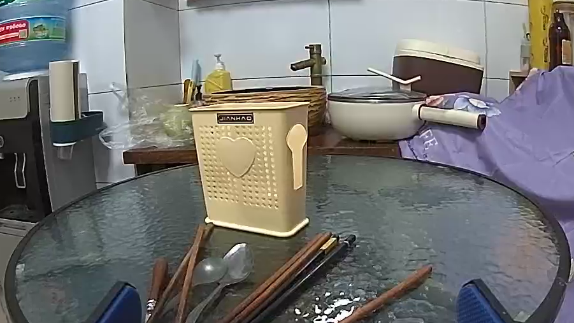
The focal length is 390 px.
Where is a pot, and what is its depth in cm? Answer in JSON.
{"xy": [372, 113], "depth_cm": 99.1}
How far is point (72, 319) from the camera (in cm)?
29.4
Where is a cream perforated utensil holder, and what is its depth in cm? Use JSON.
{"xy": [251, 147], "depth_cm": 45.6}
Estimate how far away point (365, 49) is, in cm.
138.2
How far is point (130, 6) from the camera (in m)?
1.090
